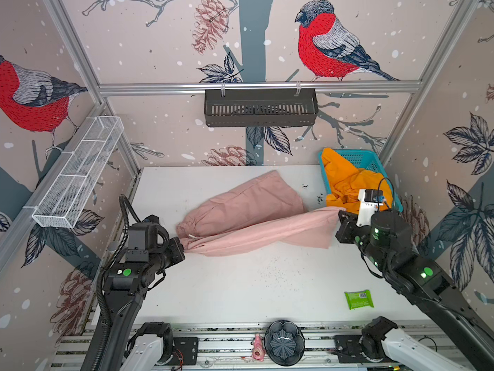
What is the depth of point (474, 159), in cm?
72.4
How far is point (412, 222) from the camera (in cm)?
102.2
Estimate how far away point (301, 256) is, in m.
0.951
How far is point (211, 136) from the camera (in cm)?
113.3
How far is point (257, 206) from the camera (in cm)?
107.5
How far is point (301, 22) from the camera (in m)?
0.816
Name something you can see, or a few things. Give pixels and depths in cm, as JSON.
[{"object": "green wipes packet", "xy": [363, 298], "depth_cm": 83.3}, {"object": "black round flower-shaped bowl", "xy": [284, 342], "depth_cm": 75.0}, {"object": "small pink toy", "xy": [259, 350], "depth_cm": 71.3}, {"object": "white wire mesh basket", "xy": [78, 168], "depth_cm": 80.2}, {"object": "black hanging shelf basket", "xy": [297, 106], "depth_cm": 95.6}, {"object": "horizontal aluminium frame bar", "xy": [217, 89], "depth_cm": 91.4}]
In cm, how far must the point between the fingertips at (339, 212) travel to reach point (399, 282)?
26.0
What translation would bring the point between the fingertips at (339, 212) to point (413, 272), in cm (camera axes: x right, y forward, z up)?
4.5, -24.1, -8.9
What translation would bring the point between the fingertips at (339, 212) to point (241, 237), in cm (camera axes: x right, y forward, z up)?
-27.5, 2.5, -7.3
